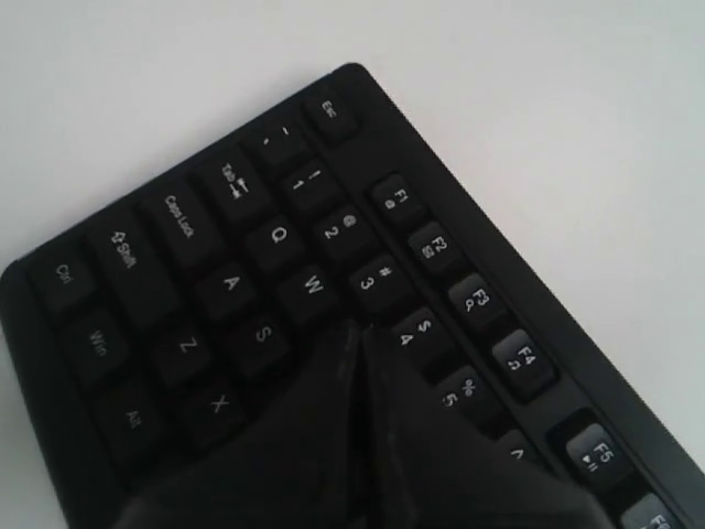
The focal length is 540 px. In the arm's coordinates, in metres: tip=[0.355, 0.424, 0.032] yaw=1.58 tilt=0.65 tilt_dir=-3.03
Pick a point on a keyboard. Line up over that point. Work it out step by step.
Keyboard: pixel (160, 324)
Spot straight below the gripper: (364, 397)
Offset right in the image ≈ -0.058 m
Offset up in the image ≈ 0.019 m
Image right, in the arm's axes = (cos(yaw), sin(yaw)) = (cos(1.58), sin(1.58)) = (-0.009, 1.000)
Image up, in the arm's axes = (-sin(yaw), cos(yaw)) = (-1.000, -0.009)
Move = offset right * image right + offset up * image up = -0.058 * (-0.009, 1.000) + 0.019 * (-1.000, -0.009) = (-0.018, -0.058) m
Target = tip + move = (0.355, 0.424) + (-0.018, -0.058) = (0.337, 0.366) m
Length of the move = sqrt((-0.018)^2 + (-0.058)^2) = 0.061 m
Lined up before the move (within 0.02 m)? 0.061 >= 0.02, so no
